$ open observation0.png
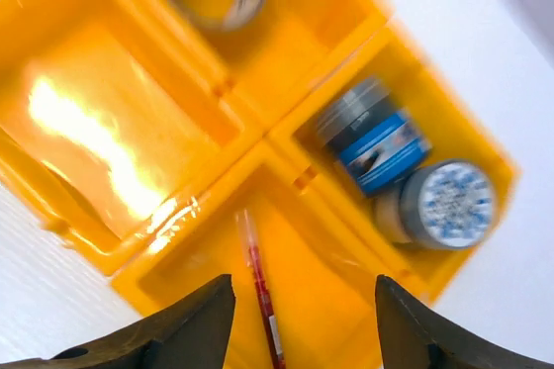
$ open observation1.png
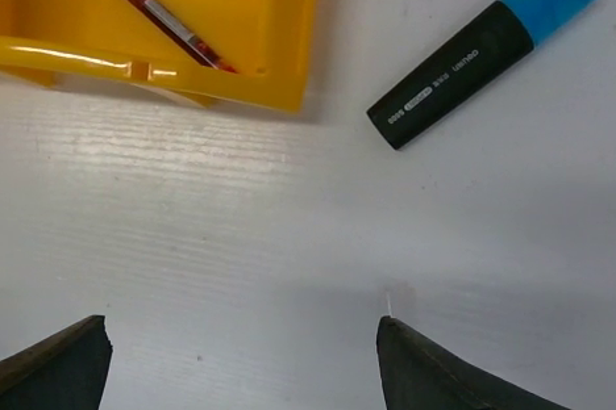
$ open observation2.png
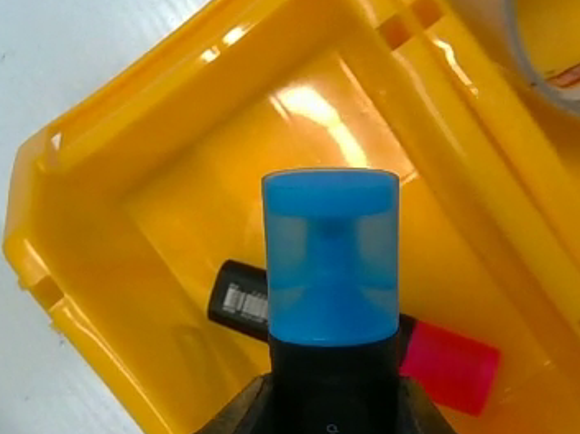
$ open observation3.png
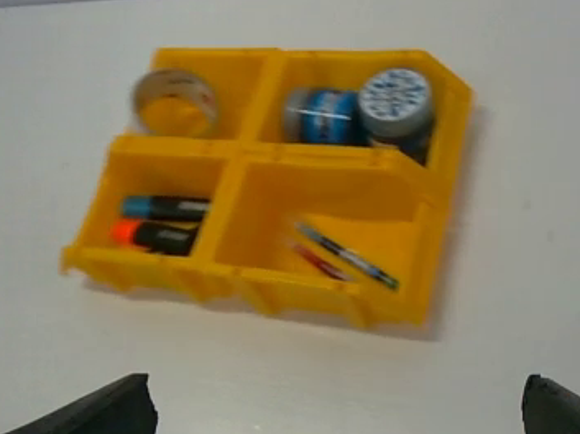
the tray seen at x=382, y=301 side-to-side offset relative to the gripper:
right 0.8 inches
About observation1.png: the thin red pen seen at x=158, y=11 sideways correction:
left 1.8 inches
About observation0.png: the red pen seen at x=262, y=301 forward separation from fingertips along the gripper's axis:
2.7 inches
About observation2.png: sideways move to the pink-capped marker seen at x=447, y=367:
right 1.4 inches
